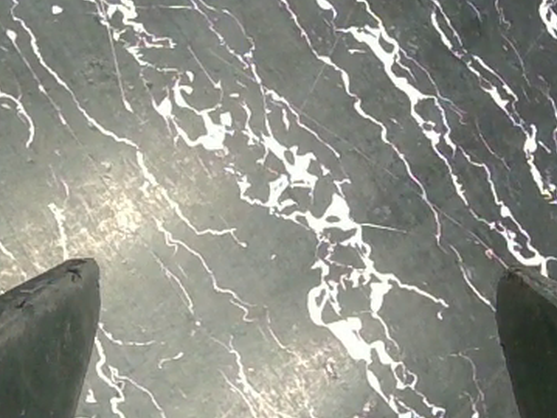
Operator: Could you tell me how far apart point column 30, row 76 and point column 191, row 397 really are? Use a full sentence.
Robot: The real-world distance between point column 30, row 76 and point column 191, row 397 is approximately 177 mm.
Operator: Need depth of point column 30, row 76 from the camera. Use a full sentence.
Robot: The camera is separated from point column 30, row 76 by 336 mm.
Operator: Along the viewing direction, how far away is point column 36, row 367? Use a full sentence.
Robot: Point column 36, row 367 is at a depth of 118 mm.
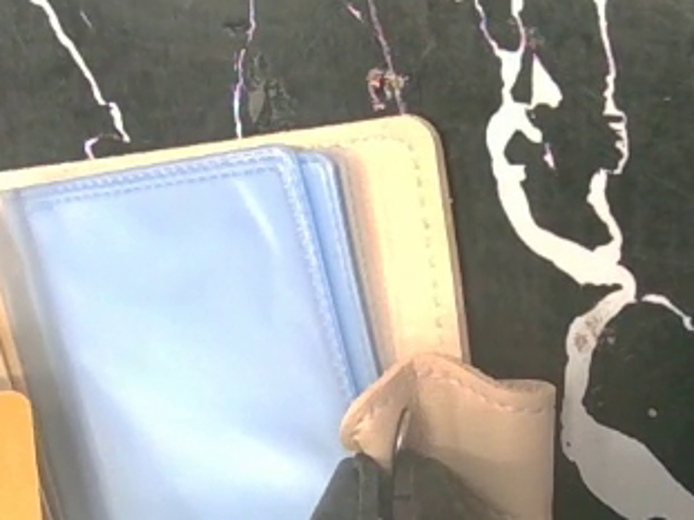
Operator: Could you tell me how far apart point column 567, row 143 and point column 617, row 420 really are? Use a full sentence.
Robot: The real-world distance between point column 567, row 143 and point column 617, row 420 is approximately 40 mm.
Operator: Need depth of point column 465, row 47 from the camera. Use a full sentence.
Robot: The camera is separated from point column 465, row 47 by 134 mm.
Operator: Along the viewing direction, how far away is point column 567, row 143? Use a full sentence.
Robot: Point column 567, row 143 is at a depth of 131 mm.
